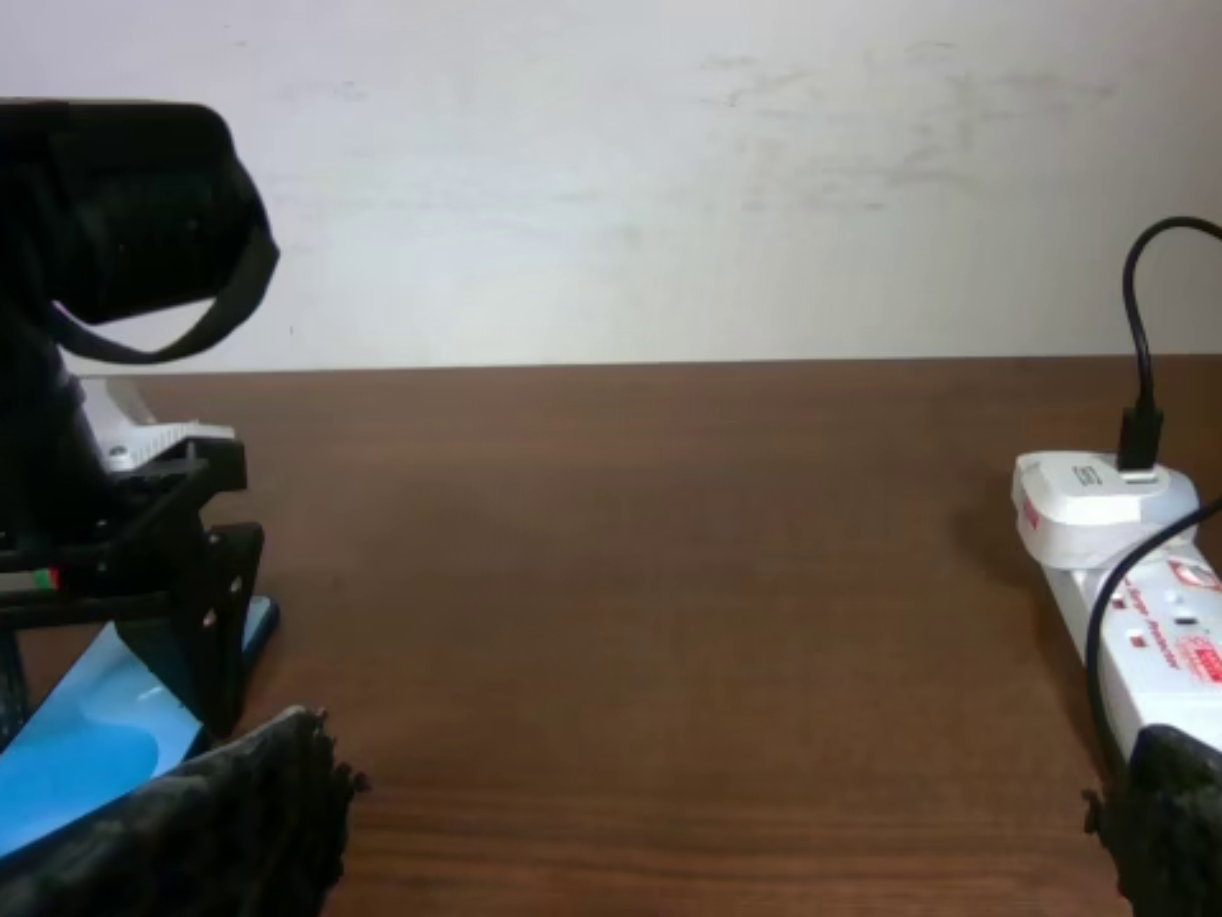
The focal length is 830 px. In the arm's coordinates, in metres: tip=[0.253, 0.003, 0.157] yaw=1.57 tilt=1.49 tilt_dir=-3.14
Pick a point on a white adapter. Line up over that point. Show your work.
White adapter: pixel (1195, 678)
Spot straight below the gripper: below the image
Offset right in the image ≈ 0.159 m
Offset up in the image ≈ 0.154 m
Image right, in the arm's axes = (cos(yaw), sin(yaw)) = (cos(1.57), sin(1.57)) = (0.001, 1.000)
Image up, in the arm's axes = (-sin(yaw), cos(yaw)) = (-1.000, 0.001)
Move = offset right × image right + offset up × image up = 0.159 × (0.001, 1.000) + 0.154 × (-1.000, 0.001) = (-0.154, 0.159) m
Target = tip + move = (0.253, 0.003) + (-0.154, 0.159) = (0.099, 0.162) m
Length of the move = √((-0.154)² + 0.159²) = 0.221 m
Lined up before moving (within 0.02 m)? 0.221 ≥ 0.02, so no
